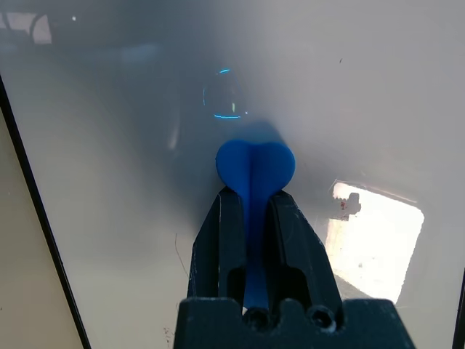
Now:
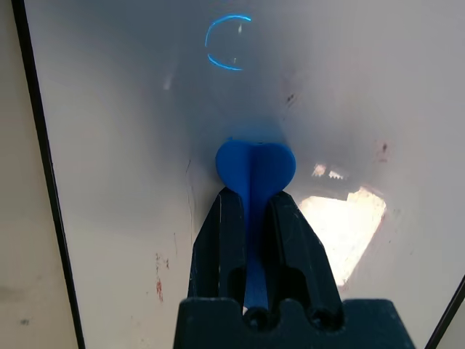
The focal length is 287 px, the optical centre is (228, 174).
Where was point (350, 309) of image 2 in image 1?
on the gripper
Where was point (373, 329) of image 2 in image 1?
on the gripper
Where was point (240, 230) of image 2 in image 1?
on the gripper
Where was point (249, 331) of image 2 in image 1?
on the gripper
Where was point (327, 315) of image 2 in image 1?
on the gripper
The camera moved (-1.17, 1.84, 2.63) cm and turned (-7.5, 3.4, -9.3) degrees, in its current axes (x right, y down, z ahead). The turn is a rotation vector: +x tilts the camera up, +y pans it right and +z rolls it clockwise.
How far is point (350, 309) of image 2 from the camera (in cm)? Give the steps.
Match in image 1: it moves with the camera, so can't triangulate
Depth ≈ 6.1 cm
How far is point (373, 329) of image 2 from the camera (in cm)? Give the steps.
Match in image 1: it moves with the camera, so can't triangulate
Depth ≈ 5.8 cm
